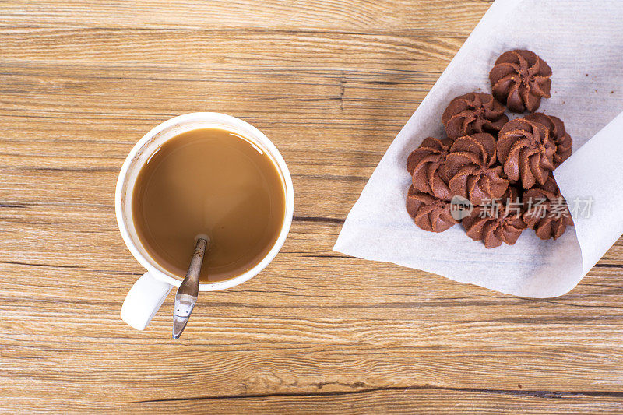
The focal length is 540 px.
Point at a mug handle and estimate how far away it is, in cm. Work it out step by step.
Position in the image: (144, 300)
Edge pixels: (128, 324), (158, 279)
Span in pixels = sqrt((158 - 128)^2 + (324 - 279)^2) = 54 px
Actual span: about 2.4 cm
Depth = focal length * actual span / span in pixels = 540 * 2.4 / 54 = 24.0 cm
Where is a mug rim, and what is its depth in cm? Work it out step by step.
Position in the image: (255, 138)
Edge pixels: (116, 188), (293, 205)
Span in pixels = sqrt((293 - 116)^2 + (205 - 188)^2) = 178 px
Actual span: about 8.4 cm
Depth = focal length * actual span / span in pixels = 540 * 8.4 / 178 = 25.5 cm
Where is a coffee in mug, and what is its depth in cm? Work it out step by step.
Position in the image: (209, 203)
Edge pixels: (131, 203), (284, 202)
Span in pixels = sqrt((284 - 131)^2 + (203 - 202)^2) = 153 px
Actual span: about 7.6 cm
Depth = focal length * actual span / span in pixels = 540 * 7.6 / 153 = 26.8 cm
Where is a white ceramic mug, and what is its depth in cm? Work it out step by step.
Position in the image: (125, 184)
Edge pixels: (128, 324), (228, 115)
Span in pixels = sqrt((228 - 128)^2 + (324 - 115)^2) = 232 px
Actual span: about 11.0 cm
Depth = focal length * actual span / span in pixels = 540 * 11.0 / 232 = 25.6 cm
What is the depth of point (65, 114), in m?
0.31
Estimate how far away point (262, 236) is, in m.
0.27
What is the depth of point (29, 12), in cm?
31.7
